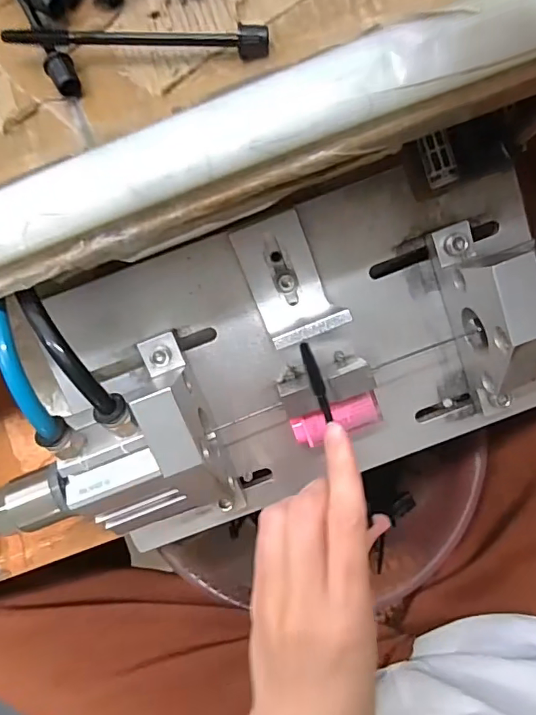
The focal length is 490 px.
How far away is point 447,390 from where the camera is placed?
0.946 ft

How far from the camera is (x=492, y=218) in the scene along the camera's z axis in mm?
275

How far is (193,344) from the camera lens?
0.278m

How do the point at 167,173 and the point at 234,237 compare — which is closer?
the point at 167,173

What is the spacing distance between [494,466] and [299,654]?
0.327 meters

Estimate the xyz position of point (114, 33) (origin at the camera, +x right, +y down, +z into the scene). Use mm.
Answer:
(-60, -127, 203)

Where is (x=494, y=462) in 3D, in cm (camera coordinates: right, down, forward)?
(21.4, 9.9, 45.8)

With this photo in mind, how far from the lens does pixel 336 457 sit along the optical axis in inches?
8.69

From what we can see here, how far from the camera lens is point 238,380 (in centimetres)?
28.3

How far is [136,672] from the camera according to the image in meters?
0.390

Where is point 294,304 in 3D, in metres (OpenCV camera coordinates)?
(0.015, -0.029, 0.273)

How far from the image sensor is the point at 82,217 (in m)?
0.183

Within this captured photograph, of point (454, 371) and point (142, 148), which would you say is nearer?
point (142, 148)

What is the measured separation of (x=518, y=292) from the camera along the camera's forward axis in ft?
0.700

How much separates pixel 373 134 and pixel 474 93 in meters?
0.040

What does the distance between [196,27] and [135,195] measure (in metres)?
0.076

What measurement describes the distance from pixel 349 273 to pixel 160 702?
14.42 inches

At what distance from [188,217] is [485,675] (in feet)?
1.231

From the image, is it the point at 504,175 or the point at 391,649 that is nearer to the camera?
the point at 504,175

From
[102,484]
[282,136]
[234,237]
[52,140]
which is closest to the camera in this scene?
[282,136]

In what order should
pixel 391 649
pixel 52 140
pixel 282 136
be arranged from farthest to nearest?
pixel 391 649, pixel 52 140, pixel 282 136

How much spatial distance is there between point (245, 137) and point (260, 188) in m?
0.019

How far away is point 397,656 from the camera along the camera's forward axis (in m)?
0.351
